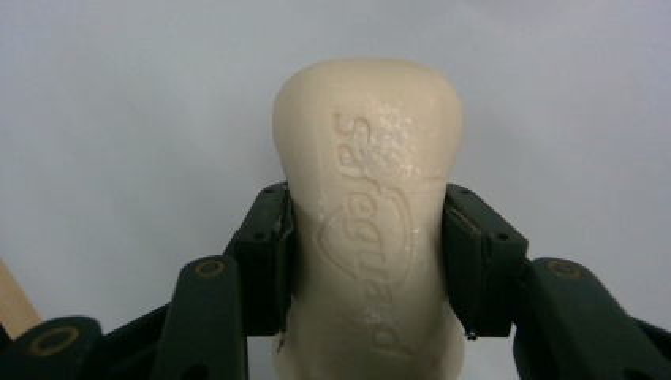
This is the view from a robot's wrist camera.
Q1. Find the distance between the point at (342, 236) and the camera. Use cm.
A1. 7.7 cm.

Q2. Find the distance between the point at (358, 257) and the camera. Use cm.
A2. 7.7 cm.

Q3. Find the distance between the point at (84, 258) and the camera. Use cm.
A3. 16.1 cm.

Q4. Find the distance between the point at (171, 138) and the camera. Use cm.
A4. 16.6 cm.

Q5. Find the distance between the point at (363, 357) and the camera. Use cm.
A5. 7.5 cm.

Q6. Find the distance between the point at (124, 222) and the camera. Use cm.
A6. 16.2 cm.

